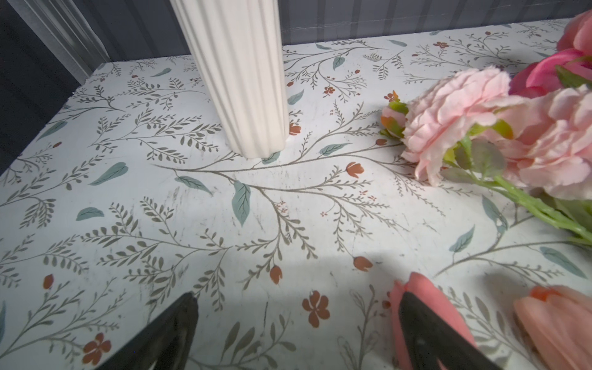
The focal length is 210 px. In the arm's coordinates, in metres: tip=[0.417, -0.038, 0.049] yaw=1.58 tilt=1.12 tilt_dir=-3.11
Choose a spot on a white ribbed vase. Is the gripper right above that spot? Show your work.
White ribbed vase: pixel (244, 80)
Where the gripper would land: (299, 313)
Offset right in the image ≈ -0.030 m
Offset up in the image ≈ 0.112 m
Image right, in the arm's axes = (cos(yaw), sin(yaw)) = (cos(1.58), sin(1.58)) = (-0.009, 1.000)
Image up, in the arm's axes = (-sin(yaw), cos(yaw)) = (-1.000, -0.009)
Move = offset right × image right + offset up × image up = -0.030 × (-0.009, 1.000) + 0.112 × (-1.000, -0.009) = (-0.112, -0.031) m
New position = tip + move = (0.417, -0.038) + (-0.112, -0.031) = (0.305, -0.069) m
Length of the move = √((-0.112)² + (-0.031)²) = 0.116 m
Lined up (within 0.02 m)? 0.116 ≥ 0.02, so no
